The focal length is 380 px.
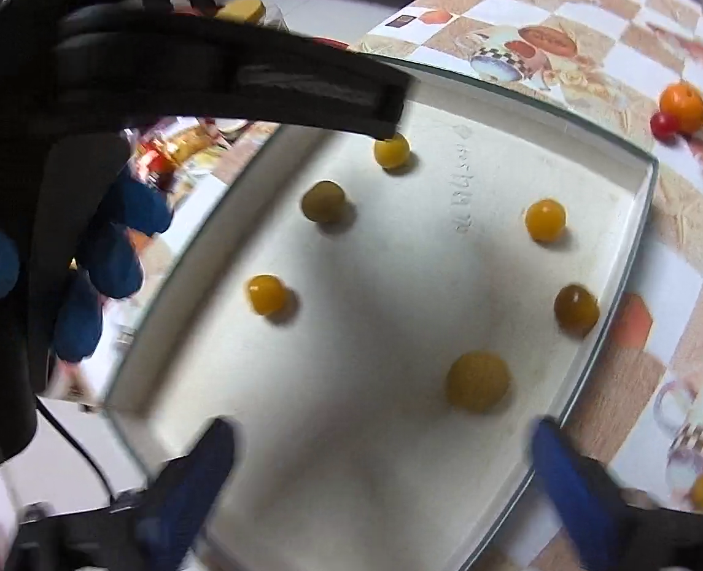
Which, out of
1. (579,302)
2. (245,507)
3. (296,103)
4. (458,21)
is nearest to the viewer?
(296,103)

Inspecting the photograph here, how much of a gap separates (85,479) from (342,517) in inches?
45.94

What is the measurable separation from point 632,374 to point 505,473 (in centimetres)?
8.4

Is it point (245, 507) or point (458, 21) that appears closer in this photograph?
point (245, 507)

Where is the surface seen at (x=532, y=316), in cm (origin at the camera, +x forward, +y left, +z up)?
(17.2, -8.9, -1.4)

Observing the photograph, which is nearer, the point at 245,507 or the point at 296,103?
the point at 296,103

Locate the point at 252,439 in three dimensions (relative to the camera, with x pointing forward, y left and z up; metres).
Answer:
(0.188, 0.055, -0.082)

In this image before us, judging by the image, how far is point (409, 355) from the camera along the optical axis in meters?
0.181

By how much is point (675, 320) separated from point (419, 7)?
13.74 inches

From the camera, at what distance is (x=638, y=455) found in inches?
5.28

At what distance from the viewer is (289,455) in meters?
0.179

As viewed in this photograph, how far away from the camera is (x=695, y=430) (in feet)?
0.413

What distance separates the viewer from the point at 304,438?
18.0 cm

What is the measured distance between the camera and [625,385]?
0.489ft

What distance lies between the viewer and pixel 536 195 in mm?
193

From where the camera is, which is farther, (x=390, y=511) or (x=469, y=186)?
(x=469, y=186)

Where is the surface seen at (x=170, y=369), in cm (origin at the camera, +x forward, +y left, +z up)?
(21.9, 11.7, -5.1)

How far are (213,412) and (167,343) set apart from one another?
0.059 meters

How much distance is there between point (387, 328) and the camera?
189 millimetres

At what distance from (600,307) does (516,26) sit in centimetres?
26.7

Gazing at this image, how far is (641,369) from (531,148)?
146mm

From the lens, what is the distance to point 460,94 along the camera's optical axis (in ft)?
0.726

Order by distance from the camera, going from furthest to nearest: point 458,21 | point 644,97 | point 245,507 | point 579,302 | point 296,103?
1. point 458,21
2. point 644,97
3. point 245,507
4. point 579,302
5. point 296,103
